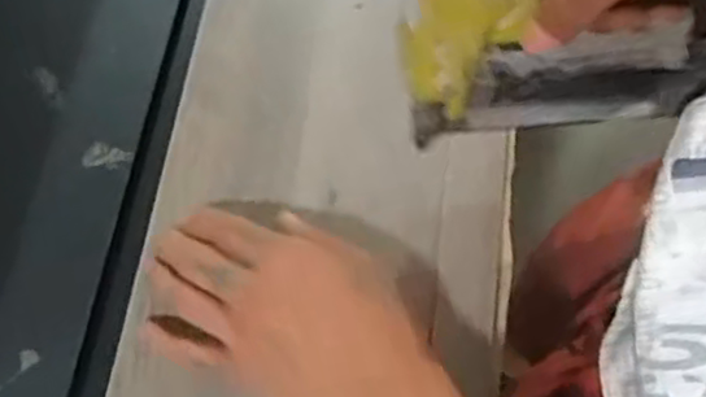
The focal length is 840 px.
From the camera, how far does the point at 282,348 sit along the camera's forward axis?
0.38m

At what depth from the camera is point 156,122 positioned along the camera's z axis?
49.7 cm

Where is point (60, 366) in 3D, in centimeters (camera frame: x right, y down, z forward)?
(-15.5, 8.9, 43.4)

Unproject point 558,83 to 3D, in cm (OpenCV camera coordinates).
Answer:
(10.6, -5.9, 44.7)

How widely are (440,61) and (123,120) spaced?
0.20 meters

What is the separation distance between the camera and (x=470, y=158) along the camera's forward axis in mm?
488

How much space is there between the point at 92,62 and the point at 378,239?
8.60 inches

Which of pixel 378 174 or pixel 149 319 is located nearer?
pixel 149 319

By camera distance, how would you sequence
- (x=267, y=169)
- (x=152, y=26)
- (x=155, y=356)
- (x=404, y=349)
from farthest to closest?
(x=152, y=26) → (x=267, y=169) → (x=155, y=356) → (x=404, y=349)

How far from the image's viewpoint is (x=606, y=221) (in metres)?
0.61

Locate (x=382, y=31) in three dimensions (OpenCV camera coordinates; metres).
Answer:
(0.017, -0.103, 0.525)

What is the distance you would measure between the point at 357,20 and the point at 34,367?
0.28m

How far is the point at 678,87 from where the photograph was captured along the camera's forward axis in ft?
1.51

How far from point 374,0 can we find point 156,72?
0.473 feet

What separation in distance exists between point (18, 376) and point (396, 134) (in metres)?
0.25

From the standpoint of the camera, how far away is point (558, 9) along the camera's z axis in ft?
1.22

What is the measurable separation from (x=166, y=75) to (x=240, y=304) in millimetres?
189

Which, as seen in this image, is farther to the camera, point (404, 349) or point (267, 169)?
point (267, 169)

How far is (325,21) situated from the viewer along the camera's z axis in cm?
52.6

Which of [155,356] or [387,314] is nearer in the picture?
[387,314]

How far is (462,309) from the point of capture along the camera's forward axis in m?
0.45

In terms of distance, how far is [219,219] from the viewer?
42.6 centimetres

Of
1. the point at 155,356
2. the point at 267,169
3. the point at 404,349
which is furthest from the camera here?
the point at 267,169
